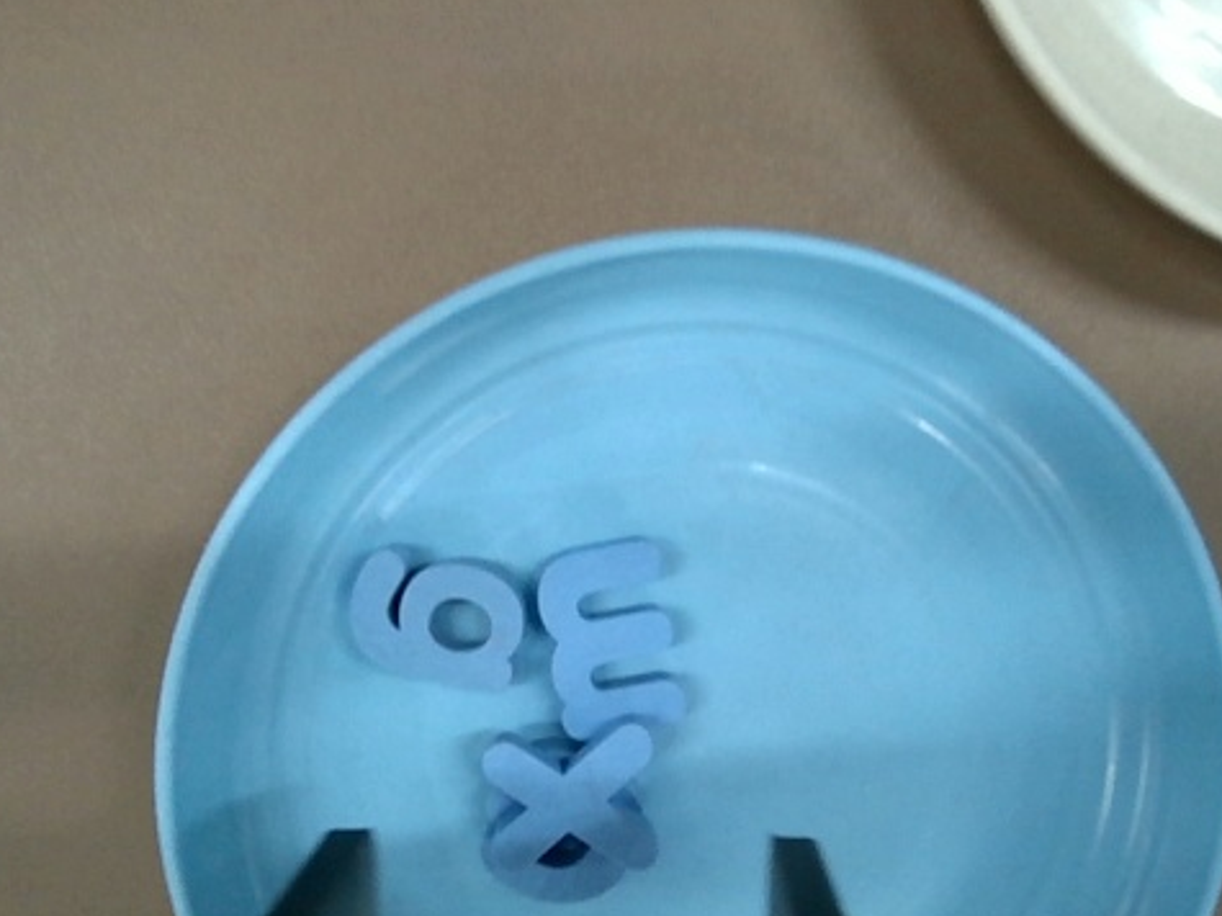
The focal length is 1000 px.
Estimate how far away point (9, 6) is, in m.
0.179
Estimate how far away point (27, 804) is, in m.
0.198
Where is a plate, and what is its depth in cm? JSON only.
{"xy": [948, 659], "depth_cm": 19.9}
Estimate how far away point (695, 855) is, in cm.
20.3
